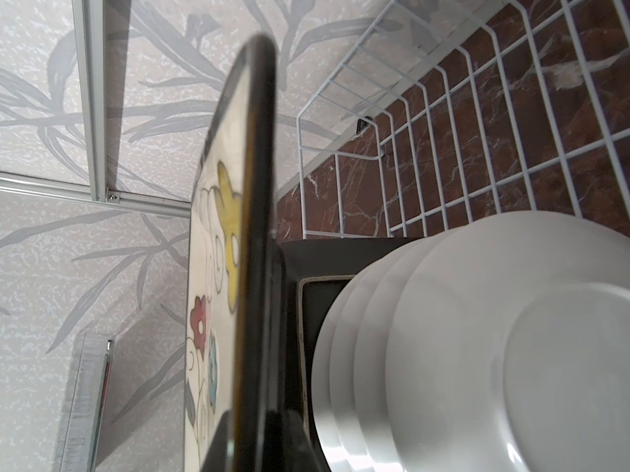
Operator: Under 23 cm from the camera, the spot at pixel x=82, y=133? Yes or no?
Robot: no
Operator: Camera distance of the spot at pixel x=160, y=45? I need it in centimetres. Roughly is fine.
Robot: 40 cm
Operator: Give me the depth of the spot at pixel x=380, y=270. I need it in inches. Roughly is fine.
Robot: 10 in
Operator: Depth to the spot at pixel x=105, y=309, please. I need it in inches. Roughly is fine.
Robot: 27 in
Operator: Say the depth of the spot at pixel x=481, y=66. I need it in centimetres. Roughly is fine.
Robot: 38 cm
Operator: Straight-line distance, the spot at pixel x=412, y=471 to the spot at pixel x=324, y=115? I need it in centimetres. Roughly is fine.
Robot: 49 cm
